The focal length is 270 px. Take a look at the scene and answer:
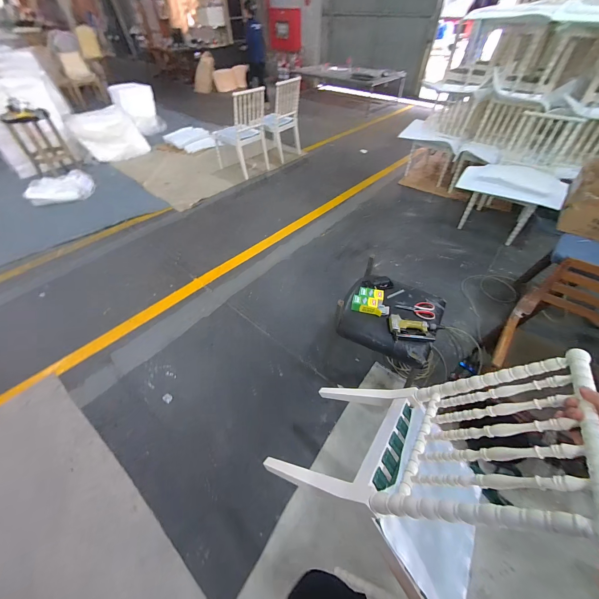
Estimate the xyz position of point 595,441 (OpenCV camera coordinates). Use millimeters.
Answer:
(466, 224, 423)

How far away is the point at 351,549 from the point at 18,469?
5.233ft

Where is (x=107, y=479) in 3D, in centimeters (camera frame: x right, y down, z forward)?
(-93.2, 86.9, 129.8)

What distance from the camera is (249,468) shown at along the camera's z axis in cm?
130.7

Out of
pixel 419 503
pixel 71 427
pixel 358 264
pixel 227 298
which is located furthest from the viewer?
pixel 358 264

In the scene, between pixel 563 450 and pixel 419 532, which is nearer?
pixel 563 450

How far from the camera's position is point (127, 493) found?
126.7cm

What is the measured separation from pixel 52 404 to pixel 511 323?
2.419 m

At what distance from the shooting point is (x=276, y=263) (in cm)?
230.6

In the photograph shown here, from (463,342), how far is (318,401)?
3.248 ft

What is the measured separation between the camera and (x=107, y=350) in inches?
71.42

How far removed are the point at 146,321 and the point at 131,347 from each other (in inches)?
9.38

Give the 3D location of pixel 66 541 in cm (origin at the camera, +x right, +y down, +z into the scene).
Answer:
(-101.0, 105.3, 116.5)

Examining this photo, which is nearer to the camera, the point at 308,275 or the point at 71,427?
the point at 71,427

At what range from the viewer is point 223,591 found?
3.371 ft

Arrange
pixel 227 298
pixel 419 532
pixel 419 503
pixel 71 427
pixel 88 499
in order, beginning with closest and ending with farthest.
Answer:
pixel 419 503 → pixel 419 532 → pixel 88 499 → pixel 71 427 → pixel 227 298

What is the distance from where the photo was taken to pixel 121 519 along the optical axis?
3.925 feet

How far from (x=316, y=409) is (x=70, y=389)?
1437mm

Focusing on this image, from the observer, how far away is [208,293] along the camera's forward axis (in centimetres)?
212.4

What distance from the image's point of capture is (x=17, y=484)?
126.9cm

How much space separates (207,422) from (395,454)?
42.45 inches

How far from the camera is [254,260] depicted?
241.6 cm

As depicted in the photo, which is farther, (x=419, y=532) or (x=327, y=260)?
(x=327, y=260)
